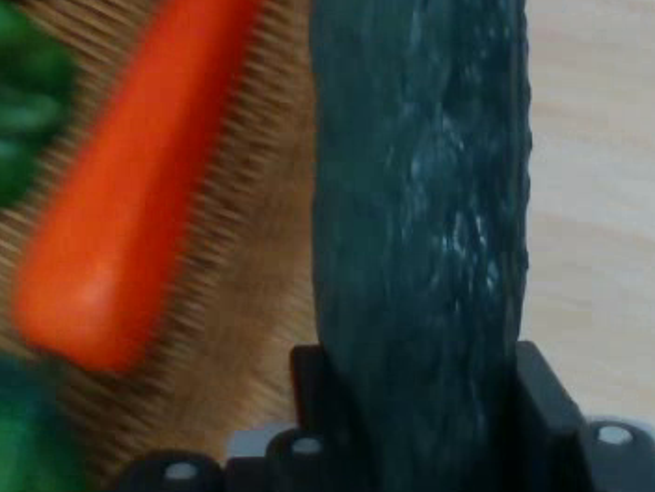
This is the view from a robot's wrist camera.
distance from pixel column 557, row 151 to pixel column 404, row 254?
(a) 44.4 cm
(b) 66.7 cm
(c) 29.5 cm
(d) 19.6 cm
d
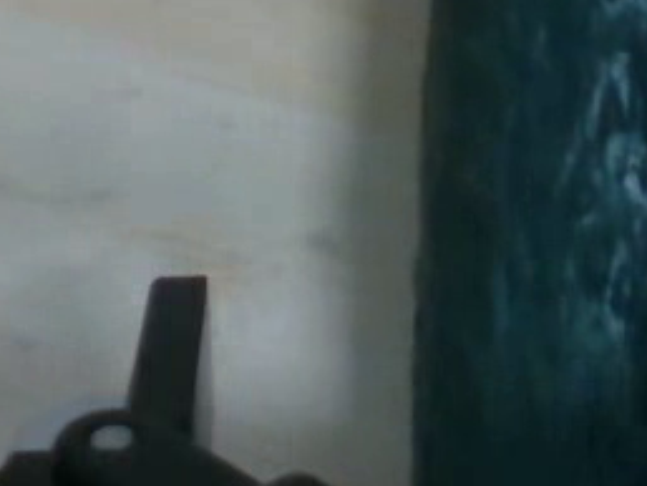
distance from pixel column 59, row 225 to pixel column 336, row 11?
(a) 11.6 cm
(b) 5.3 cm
b
